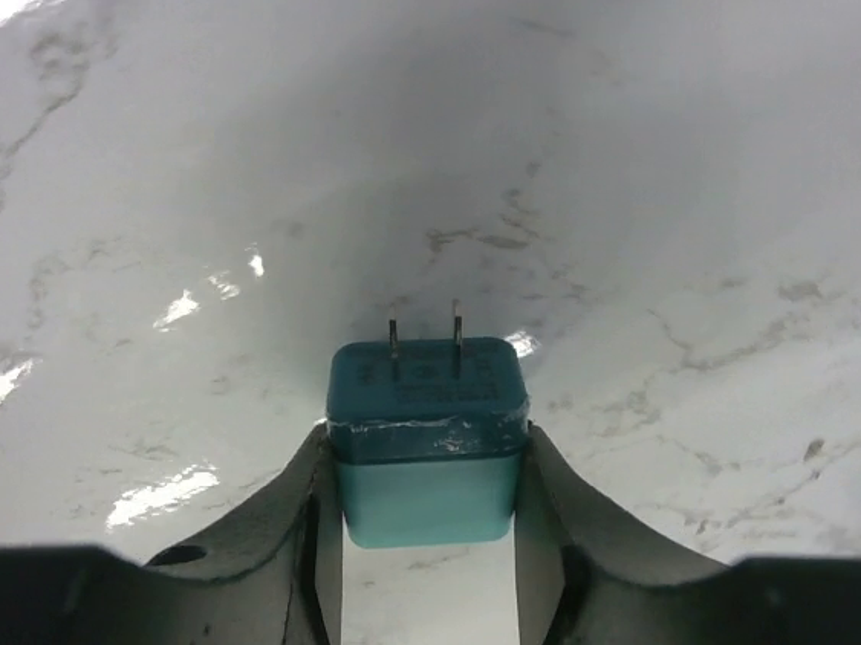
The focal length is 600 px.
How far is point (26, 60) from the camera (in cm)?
10.0
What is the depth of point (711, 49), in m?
0.12
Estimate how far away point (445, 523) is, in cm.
13.9
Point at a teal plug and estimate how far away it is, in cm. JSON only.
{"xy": [425, 416], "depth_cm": 12.2}
